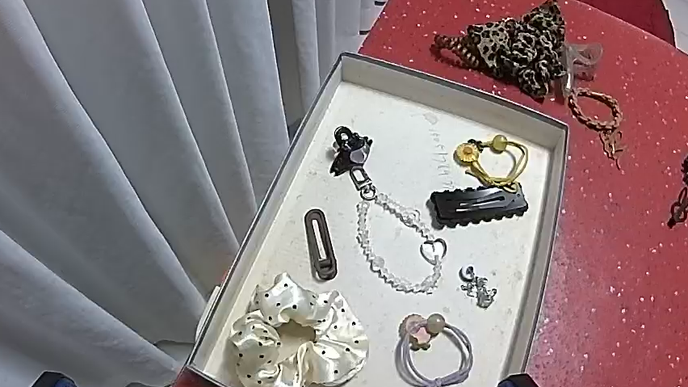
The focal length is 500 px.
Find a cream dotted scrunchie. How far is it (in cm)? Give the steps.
Location: (331, 358)
Edges: (262, 286), (319, 384)
Apparent size = √((319 − 262)² + (384 − 286)²) = 113 px
Actual size ≈ 7.4 cm
Distance = focal length × actual size ÷ apparent size = 500 × 7.4 ÷ 113 = 32.7 cm
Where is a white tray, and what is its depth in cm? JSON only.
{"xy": [417, 117], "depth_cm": 41.7}
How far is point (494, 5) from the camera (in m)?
0.48
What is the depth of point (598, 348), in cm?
32.3
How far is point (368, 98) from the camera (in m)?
0.43
